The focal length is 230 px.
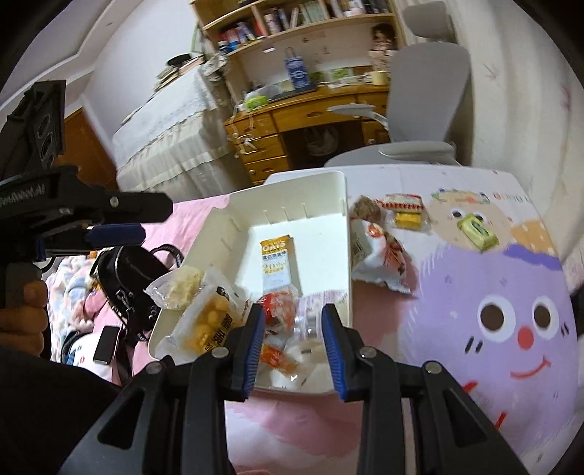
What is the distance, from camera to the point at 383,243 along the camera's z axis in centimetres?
24.9

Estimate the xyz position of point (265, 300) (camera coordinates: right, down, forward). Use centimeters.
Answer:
(-3.3, 5.9, 27.0)

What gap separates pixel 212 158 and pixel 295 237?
4.049ft

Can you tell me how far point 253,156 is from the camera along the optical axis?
1361mm

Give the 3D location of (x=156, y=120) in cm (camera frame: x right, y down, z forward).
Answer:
(-109.6, -105.5, 131.6)

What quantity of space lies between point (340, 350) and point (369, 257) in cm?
18.1

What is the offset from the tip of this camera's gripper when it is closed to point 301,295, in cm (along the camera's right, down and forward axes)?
(1.1, 2.5, 18.4)

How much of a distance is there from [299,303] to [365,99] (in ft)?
3.65

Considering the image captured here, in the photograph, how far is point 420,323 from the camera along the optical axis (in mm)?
230

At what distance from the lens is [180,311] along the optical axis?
0.28m

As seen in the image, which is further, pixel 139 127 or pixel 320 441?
pixel 139 127

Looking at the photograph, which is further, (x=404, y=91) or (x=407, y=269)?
(x=404, y=91)

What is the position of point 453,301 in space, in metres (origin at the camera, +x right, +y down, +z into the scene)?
(0.206, 0.063, 0.228)

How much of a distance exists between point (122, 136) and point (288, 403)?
2544mm

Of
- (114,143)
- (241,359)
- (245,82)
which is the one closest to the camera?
(241,359)

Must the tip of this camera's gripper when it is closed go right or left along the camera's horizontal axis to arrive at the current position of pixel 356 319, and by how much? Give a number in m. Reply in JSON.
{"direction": "right", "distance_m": 0.078}

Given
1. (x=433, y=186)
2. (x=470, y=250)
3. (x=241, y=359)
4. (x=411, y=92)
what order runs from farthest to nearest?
1. (x=411, y=92)
2. (x=433, y=186)
3. (x=470, y=250)
4. (x=241, y=359)

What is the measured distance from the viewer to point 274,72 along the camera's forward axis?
1281mm

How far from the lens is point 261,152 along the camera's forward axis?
1329 mm

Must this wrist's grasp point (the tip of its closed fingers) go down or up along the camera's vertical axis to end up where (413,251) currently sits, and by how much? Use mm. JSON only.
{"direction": "up", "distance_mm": 37}

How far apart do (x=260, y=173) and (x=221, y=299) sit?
1.37 meters

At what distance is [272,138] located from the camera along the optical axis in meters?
1.23

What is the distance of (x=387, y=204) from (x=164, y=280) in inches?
13.77

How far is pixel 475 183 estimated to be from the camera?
0.34 meters

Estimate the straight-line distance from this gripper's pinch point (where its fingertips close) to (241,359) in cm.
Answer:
5.7

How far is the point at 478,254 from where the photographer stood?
9.91 inches

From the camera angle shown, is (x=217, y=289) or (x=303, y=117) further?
(x=303, y=117)
